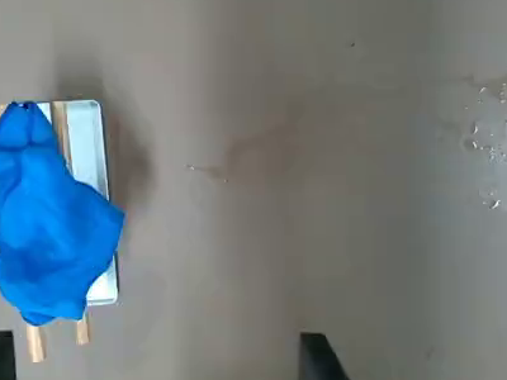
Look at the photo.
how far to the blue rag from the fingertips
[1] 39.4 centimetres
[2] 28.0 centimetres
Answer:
[2]
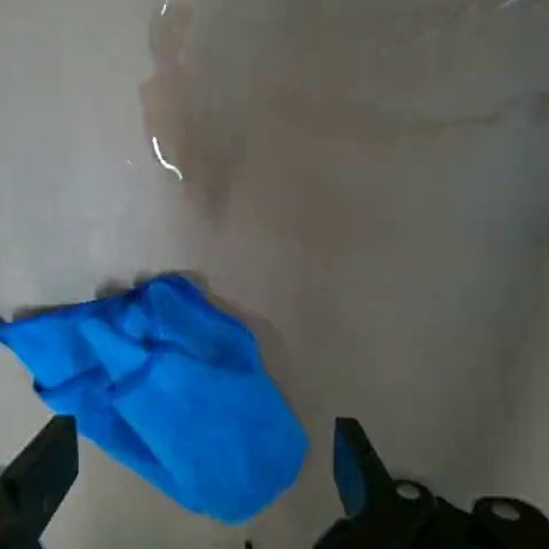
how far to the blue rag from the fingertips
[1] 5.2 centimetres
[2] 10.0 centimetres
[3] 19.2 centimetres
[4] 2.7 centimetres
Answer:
[2]
